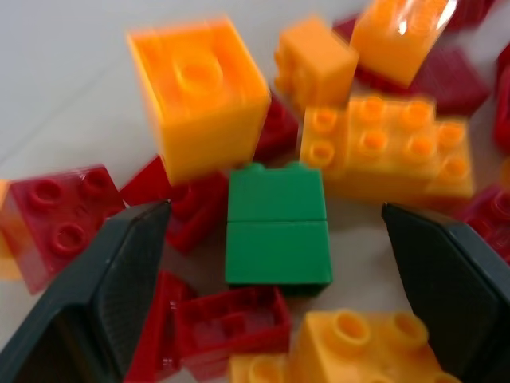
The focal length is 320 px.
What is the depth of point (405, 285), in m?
0.09
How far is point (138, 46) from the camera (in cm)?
9.6
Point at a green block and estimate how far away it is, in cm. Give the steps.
Position in the image: (285, 195)
Edge pixels: (230, 193), (323, 191)
Span in pixels = √((323 − 230)² + (193 − 191)²) = 93 px
Real span ≈ 3.1 cm
Depth = focal length × real span / span in pixels = 320 × 3.1 / 93 = 10.7 cm
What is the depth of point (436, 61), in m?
0.14
